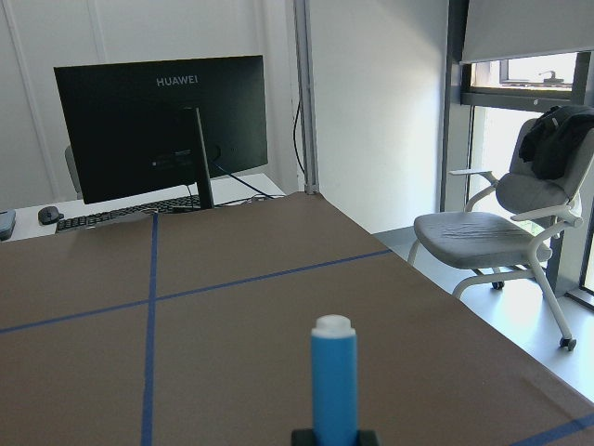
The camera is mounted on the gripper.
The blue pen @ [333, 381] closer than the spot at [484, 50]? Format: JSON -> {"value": true}
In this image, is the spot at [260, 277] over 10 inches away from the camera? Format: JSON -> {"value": true}
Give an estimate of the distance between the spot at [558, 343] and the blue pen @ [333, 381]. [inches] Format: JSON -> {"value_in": 81.3}
